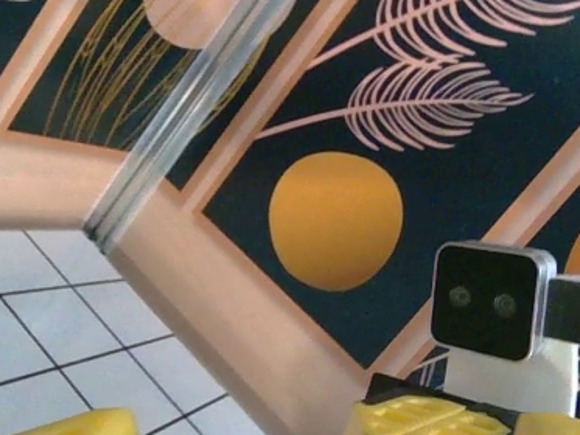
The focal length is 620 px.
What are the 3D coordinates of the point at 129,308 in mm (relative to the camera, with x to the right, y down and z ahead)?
(-192, 109, 749)

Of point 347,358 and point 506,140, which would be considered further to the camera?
point 347,358

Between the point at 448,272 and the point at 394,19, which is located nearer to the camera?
the point at 448,272

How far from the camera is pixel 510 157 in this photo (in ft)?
2.283

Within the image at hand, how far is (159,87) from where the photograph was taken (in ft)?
2.636

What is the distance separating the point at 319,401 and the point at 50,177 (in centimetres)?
43.7

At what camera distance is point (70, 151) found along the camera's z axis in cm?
75.9

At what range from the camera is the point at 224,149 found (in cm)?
84.2

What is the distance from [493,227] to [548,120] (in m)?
0.135

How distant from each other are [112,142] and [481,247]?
25.97 inches

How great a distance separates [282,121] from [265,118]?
0.082 ft

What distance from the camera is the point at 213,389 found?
72.5 cm

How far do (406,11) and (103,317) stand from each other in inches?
20.04

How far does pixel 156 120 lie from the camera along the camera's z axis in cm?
84.1

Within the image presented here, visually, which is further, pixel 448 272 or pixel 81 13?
pixel 81 13

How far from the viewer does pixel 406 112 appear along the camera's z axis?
0.744 m

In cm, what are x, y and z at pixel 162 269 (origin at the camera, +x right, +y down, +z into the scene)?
(-17.9, 7.3, 87.7)

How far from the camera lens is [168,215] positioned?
0.875 meters

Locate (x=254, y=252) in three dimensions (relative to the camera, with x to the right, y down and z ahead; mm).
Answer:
(-47, 46, 823)

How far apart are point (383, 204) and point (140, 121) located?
33.8 centimetres

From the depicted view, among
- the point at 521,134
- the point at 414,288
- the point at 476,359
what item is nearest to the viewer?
the point at 476,359

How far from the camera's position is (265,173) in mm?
818

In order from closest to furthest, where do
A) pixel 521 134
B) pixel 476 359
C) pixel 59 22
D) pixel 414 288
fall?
pixel 476 359 → pixel 59 22 → pixel 521 134 → pixel 414 288
